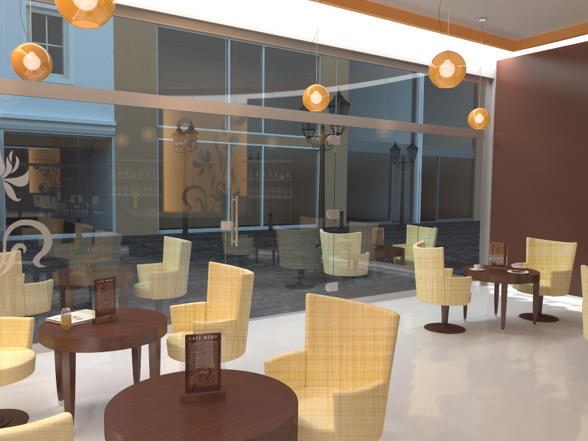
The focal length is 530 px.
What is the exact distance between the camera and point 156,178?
5.84m

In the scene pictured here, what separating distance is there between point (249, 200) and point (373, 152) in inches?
83.6

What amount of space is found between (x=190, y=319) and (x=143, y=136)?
7.41ft

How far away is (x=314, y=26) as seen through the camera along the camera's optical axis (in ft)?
22.2

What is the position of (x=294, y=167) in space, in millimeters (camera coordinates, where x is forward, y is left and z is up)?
(6837, -4, 682)

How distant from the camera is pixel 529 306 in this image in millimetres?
7595

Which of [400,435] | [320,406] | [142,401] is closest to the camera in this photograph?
[142,401]

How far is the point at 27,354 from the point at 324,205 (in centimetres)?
422

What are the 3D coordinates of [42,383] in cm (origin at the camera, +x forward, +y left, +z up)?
(448, 211, -137)

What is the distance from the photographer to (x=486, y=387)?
14.7 feet

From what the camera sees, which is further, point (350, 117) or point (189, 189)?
point (350, 117)

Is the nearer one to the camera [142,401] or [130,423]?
[130,423]

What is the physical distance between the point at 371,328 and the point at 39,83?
403 cm

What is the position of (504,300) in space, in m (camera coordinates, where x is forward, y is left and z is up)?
(6.11, -2.42, -0.92)

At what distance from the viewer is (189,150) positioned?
6.03 m

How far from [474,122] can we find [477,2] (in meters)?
1.54

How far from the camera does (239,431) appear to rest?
217 cm

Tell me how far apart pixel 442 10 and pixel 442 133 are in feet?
6.45

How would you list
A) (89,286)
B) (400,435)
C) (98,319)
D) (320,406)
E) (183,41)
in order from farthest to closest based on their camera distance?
(183,41) > (89,286) > (98,319) > (400,435) > (320,406)

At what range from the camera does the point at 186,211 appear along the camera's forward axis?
6.06 m

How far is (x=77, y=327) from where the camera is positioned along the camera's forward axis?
371cm

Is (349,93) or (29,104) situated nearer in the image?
(29,104)

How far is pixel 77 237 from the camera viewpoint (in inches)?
214
